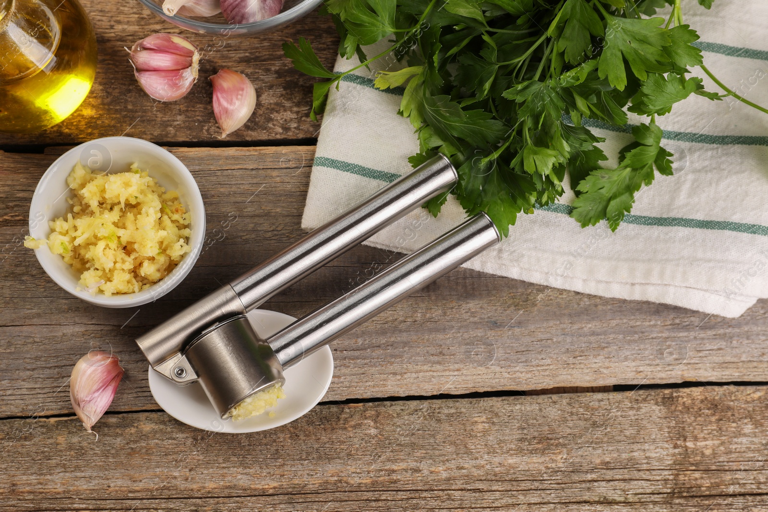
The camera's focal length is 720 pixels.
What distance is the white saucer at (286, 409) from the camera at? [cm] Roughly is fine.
Close to 34 centimeters.

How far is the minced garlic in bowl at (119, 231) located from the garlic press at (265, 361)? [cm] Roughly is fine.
Close to 8 centimeters.

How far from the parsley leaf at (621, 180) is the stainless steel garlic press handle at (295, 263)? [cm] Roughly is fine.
Around 16 centimeters, point to point.

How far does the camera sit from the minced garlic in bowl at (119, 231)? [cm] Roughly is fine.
31 centimeters from the camera.

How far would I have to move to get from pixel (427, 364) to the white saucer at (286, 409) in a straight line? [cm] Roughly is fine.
Around 7 centimeters.

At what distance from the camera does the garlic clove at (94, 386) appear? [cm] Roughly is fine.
Depth: 34 centimeters.

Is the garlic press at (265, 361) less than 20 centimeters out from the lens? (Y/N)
N

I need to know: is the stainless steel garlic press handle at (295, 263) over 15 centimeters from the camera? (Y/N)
Y

